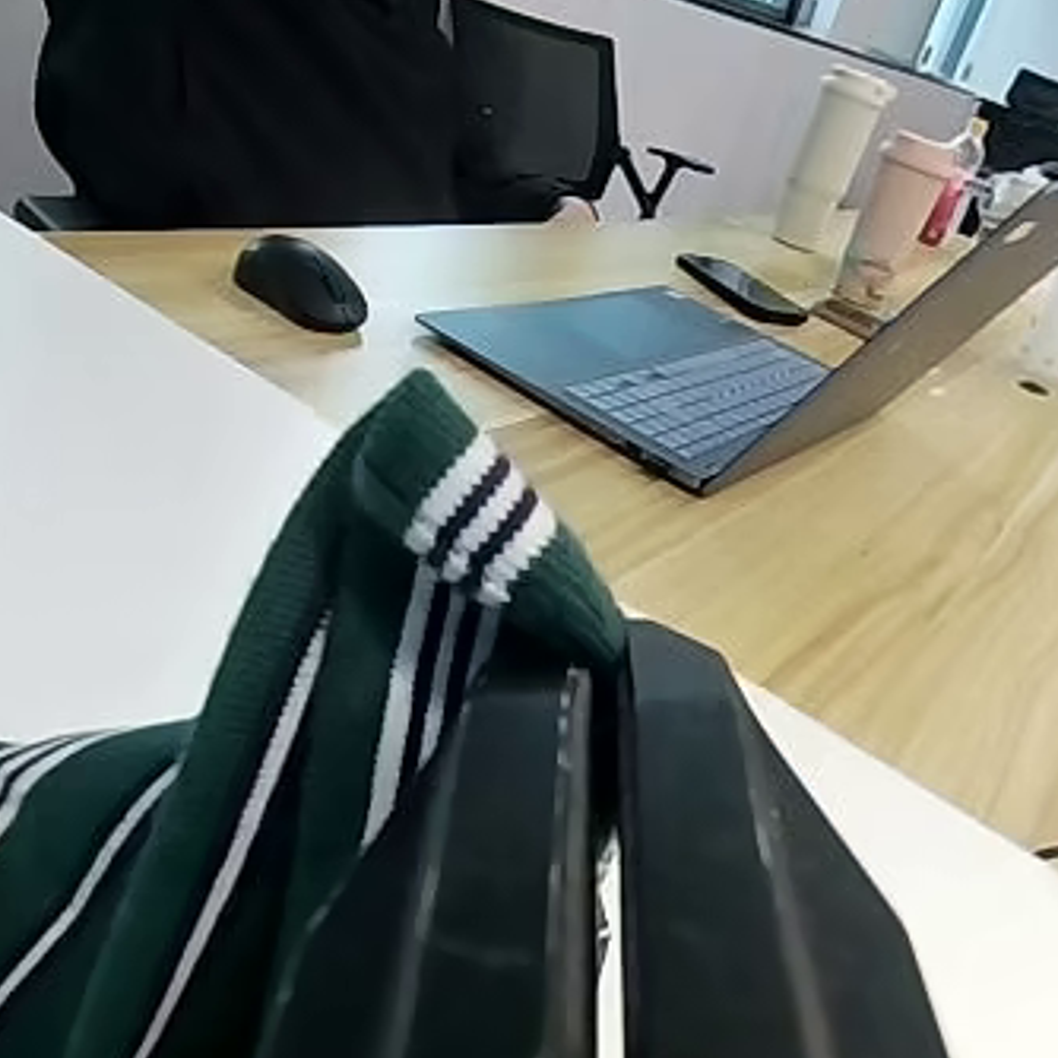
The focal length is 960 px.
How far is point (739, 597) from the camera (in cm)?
48.4
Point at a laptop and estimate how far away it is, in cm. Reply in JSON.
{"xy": [704, 397], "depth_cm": 68.8}
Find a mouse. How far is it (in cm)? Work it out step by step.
Position in the image: (296, 277)
Edge pixels: (284, 316), (324, 251)
Size in the image = √((324 - 284)² + (316 - 251)²) = 76 px
Physical size ≈ 5.1 cm
Depth = focal length · physical size / size in the image = 960 · 5.1 / 76 = 64.4 cm
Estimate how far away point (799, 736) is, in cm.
39.2
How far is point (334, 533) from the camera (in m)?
0.09
